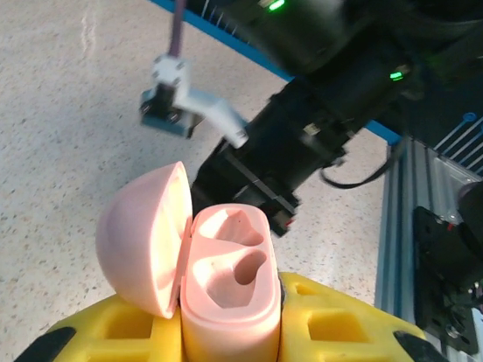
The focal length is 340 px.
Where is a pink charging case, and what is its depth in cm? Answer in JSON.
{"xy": [230, 283], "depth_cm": 7.5}
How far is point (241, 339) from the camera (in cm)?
6.1
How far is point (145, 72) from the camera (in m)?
0.492
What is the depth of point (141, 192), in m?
0.072
